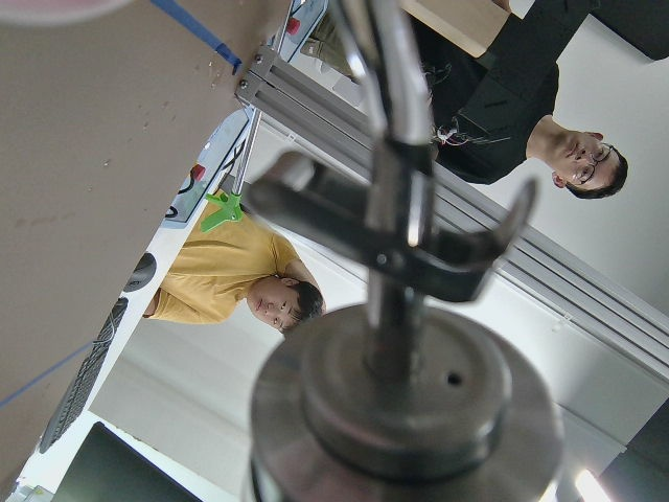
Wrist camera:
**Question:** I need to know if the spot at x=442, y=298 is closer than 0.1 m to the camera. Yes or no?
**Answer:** No

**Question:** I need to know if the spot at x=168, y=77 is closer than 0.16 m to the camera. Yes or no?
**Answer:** No

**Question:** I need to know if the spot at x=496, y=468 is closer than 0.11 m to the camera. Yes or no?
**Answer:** No

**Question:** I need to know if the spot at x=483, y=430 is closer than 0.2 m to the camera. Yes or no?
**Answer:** Yes

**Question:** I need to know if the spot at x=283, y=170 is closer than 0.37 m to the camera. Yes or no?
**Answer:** Yes

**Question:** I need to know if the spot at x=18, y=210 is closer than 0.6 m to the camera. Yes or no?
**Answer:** Yes

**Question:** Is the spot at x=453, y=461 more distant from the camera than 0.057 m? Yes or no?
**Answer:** Yes

